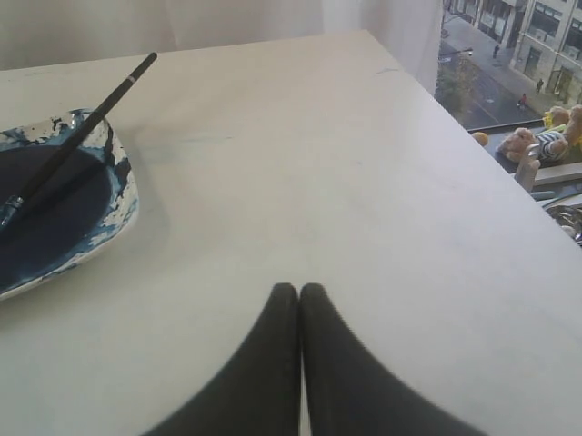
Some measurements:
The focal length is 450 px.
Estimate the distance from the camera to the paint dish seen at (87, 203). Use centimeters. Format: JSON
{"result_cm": 37.5}
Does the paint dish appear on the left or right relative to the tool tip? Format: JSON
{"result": "left"}
